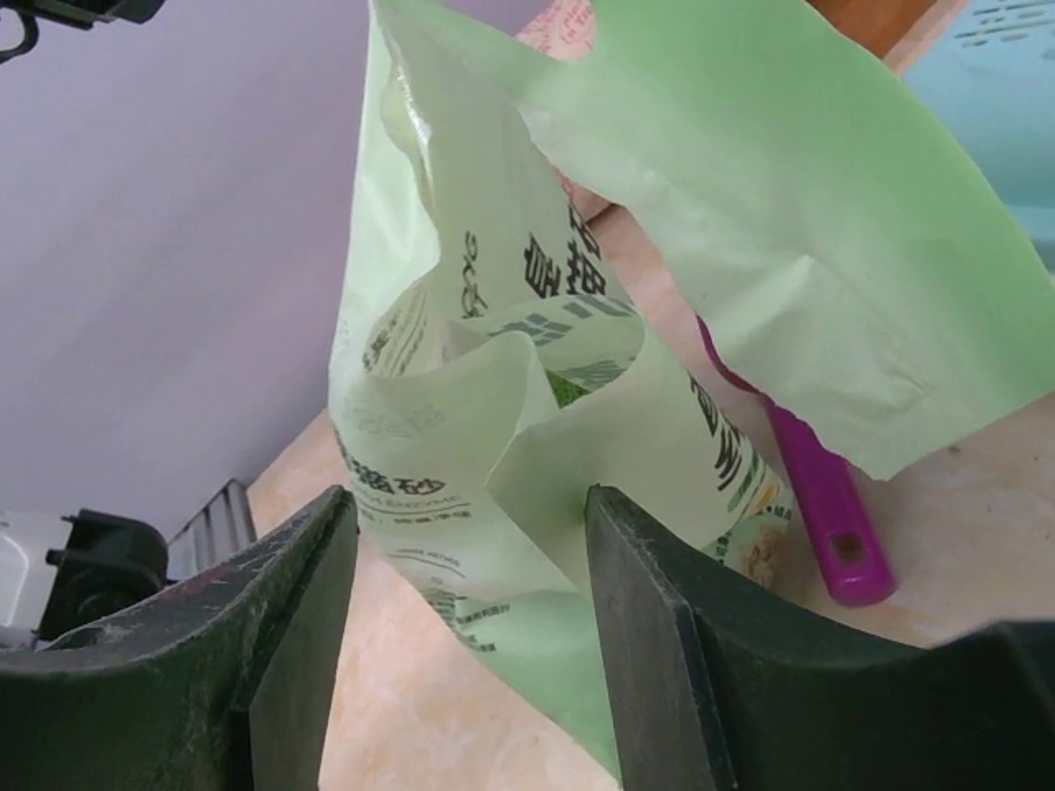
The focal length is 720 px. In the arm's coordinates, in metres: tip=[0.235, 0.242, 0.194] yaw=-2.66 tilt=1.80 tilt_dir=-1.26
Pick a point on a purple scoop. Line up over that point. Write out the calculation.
Purple scoop: at (861, 584)
Spot straight below the gripper: (476, 498)
Gap right in the image ≈ 0.053 m
Gap up in the image ≈ 0.063 m, ignoring height (the point only appears below the landing spot because of the viewpoint)
Image right, in the arm's axes = (cos(yaw), sin(yaw)) = (cos(-2.66), sin(-2.66)) = (-0.886, -0.463)
Image up, in the arm's axes = (-sin(yaw), cos(yaw)) = (0.463, -0.886)
Move = gap right · image right + gap up · image up = 0.053 · (-0.886, -0.463) + 0.063 · (0.463, -0.886) = (-0.018, -0.080) m
Target = tip + move = (0.235, 0.242) + (-0.018, -0.080) = (0.217, 0.162) m
Length of the move = √((-0.018)² + (-0.080)²) = 0.082 m
Lined up already (within 0.02 m)? 0.082 ≥ 0.02, so no
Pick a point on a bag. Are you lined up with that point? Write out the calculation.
Bag: at (516, 396)
Spot straight below the gripper: (476, 498)
Gap right in the image ≈ 0.019 m
Gap up in the image ≈ 0.005 m
Image right, in the arm's axes = (cos(yaw), sin(yaw)) = (cos(-2.66), sin(-2.66)) = (-0.886, -0.463)
Image up, in the arm's axes = (-sin(yaw), cos(yaw)) = (0.463, -0.886)
Move = gap right · image right + gap up · image up = 0.019 · (-0.886, -0.463) + 0.005 · (0.463, -0.886) = (-0.015, -0.013) m
Target = tip + move = (0.235, 0.242) + (-0.015, -0.013) = (0.220, 0.229) m
Length of the move = √((-0.015)² + (-0.013)²) = 0.01985 m
Lined up (within 0.02 m)? 0.01985 < 0.02, so yes
